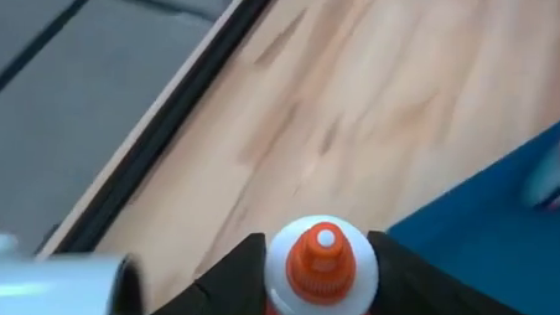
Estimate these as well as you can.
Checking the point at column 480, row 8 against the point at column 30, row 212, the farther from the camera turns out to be the point at column 30, row 212.
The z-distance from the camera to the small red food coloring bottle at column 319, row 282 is 8.3 cm.
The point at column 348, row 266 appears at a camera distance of 8.3 cm.
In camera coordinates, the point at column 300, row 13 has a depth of 49.8 cm.
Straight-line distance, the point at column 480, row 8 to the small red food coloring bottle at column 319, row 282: 49.6 cm.
